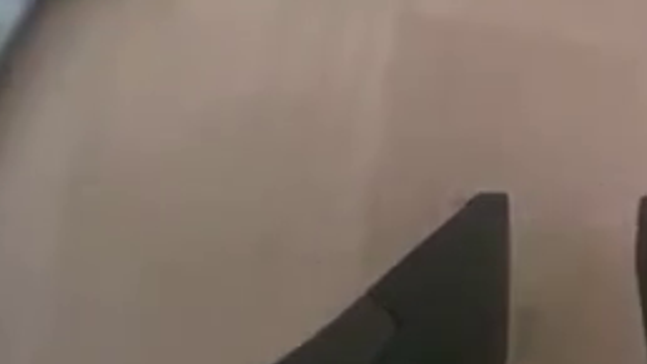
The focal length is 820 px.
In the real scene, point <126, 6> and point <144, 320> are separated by 0.050 m, point to point.
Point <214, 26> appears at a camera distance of 0.137 m.
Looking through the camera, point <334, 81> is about 0.133 m away.
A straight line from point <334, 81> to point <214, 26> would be 0.022 m long.
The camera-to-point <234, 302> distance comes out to 0.133 m.
